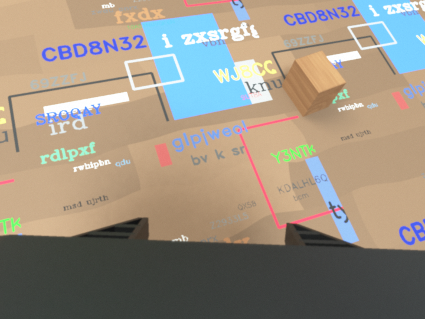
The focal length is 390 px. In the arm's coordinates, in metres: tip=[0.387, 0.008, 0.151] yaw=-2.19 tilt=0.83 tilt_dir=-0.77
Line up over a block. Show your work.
Block: pixel (313, 83)
Spot straight below the gripper: (186, 282)
Offset right in the picture: about 0.087 m
Offset up in the picture: about 0.152 m
Picture right, in the arm's axes = (cos(yaw), sin(yaw)) = (cos(-2.19), sin(-2.19)) = (-0.580, -0.814)
Picture up, in the arm's axes = (-sin(yaw), cos(yaw)) = (0.814, -0.580)
Move = offset right * picture right + offset up * picture up = 0.087 * (-0.580, -0.814) + 0.152 * (0.814, -0.580) = (0.073, -0.159) m
New position = tip + move = (0.387, 0.008) + (0.073, -0.159) = (0.460, -0.151) m
Distance to move = sqrt(0.073^2 + (-0.159)^2) = 0.175 m
Lined up already (within 0.02 m)? 0.175 >= 0.02, so no
